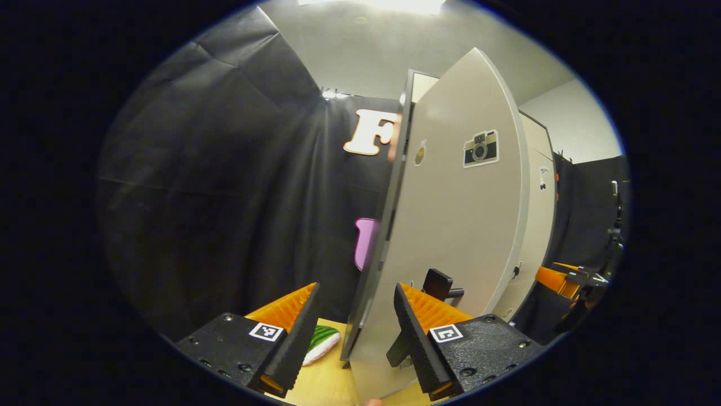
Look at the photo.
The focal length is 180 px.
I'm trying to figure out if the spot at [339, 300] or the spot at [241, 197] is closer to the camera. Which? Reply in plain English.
The spot at [241, 197] is the nearer one.
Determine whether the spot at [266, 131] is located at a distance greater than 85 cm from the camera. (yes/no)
no
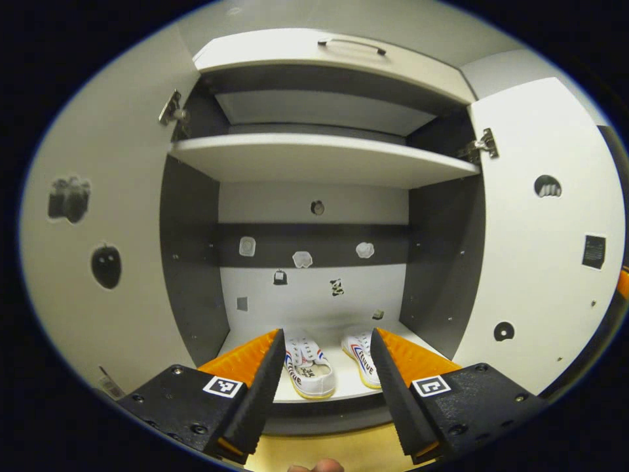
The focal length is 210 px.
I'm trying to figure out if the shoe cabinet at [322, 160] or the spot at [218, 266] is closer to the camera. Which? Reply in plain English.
The shoe cabinet at [322, 160] is the nearer one.
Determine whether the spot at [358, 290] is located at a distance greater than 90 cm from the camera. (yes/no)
no
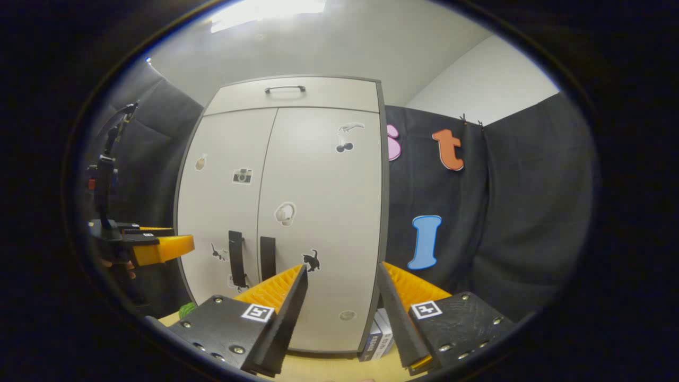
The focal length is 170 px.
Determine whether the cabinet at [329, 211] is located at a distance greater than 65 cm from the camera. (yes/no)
no
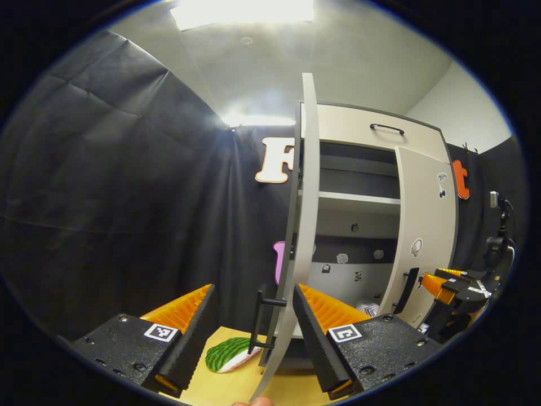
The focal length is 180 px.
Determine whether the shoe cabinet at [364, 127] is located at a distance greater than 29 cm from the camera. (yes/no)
yes
